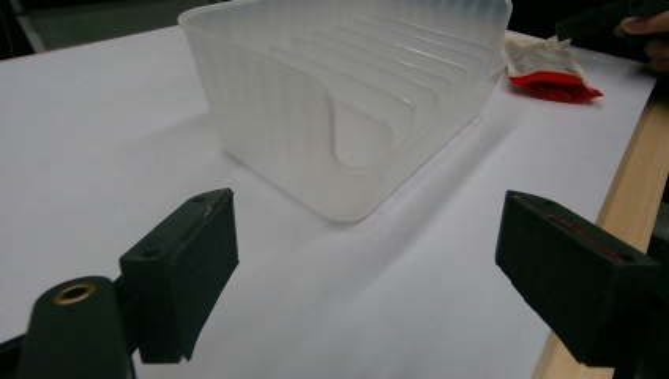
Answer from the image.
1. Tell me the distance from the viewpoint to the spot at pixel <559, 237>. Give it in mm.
Somewhere near 75 mm.
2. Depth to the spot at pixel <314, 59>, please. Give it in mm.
Somewhere near 256 mm.
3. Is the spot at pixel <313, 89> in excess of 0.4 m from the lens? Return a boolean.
false
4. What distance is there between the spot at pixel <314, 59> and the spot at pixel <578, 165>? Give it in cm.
Looks like 22.4 cm.
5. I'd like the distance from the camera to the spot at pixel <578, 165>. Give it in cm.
Approximately 27.1 cm.
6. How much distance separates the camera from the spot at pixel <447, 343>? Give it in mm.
About 159 mm.
